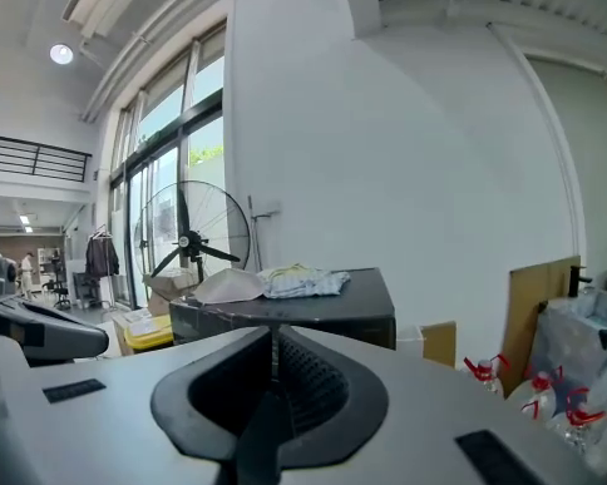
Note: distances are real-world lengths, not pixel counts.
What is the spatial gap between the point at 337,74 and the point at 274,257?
126.9 centimetres

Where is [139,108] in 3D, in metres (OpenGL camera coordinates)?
(-2.926, 2.440, -2.210)

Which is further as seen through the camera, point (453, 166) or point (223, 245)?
point (223, 245)

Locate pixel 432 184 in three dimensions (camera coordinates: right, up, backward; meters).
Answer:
(0.679, 0.290, -0.883)

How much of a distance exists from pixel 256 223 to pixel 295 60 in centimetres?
124.4

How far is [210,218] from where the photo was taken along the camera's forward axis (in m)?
1.213

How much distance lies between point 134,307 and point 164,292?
1.935m

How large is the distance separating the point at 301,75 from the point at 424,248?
4.403 ft

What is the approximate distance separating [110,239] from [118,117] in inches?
108.91

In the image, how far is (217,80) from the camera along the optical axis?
1.602 m

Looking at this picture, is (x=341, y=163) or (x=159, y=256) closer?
(x=341, y=163)

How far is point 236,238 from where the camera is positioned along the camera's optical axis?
1067mm

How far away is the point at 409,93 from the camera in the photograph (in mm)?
869

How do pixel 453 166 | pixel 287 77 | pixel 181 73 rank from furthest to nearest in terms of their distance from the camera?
pixel 181 73 → pixel 287 77 → pixel 453 166

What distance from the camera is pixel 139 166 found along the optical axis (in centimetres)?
207.0

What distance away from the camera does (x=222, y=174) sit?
5.189 feet

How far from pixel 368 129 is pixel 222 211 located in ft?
3.430

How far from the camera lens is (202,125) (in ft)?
5.501

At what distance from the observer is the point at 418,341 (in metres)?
0.752

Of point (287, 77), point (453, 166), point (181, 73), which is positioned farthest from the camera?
point (181, 73)

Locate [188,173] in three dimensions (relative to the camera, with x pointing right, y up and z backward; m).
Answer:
(-1.225, 0.740, -1.735)

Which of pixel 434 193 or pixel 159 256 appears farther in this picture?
pixel 159 256

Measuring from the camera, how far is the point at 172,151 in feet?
6.062
